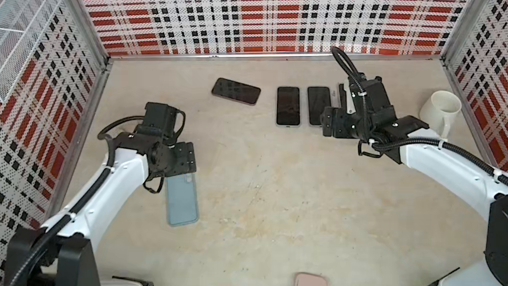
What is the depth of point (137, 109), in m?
1.111
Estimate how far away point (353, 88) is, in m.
0.709
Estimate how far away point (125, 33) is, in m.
1.203
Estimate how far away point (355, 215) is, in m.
0.898
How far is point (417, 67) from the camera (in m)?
1.229
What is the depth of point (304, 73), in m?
1.237
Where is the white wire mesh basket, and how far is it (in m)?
(3, 48), 0.728 m
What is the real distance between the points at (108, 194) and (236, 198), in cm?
46.1
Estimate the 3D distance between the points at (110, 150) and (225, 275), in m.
0.416
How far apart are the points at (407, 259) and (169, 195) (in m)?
0.586
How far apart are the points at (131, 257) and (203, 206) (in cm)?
19.4
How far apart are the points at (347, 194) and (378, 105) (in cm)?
35.2
